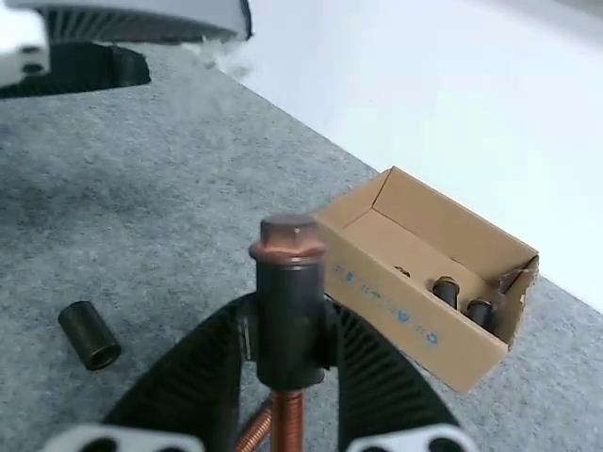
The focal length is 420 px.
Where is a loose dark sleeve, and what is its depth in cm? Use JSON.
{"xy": [88, 335], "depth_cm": 21.1}
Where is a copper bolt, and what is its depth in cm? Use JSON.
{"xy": [290, 238], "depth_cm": 11.0}
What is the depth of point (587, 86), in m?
0.37
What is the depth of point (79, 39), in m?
0.11
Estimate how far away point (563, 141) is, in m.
0.39
